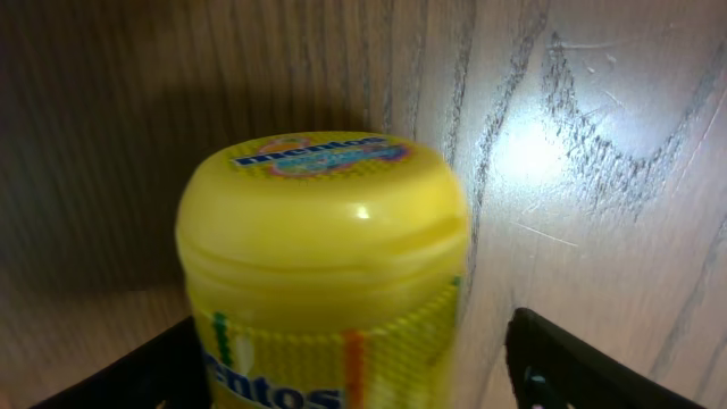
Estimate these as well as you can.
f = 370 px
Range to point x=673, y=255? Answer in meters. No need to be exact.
0.12 m from the camera.

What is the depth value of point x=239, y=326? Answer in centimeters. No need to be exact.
I'd estimate 6 cm.

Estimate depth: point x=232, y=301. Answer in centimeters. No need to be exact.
Looks like 6 cm.

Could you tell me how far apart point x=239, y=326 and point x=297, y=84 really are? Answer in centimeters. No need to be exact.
Around 6 cm.

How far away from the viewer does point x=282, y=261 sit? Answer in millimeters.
I'd say 61 mm.

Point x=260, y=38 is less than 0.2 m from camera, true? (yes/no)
Yes.

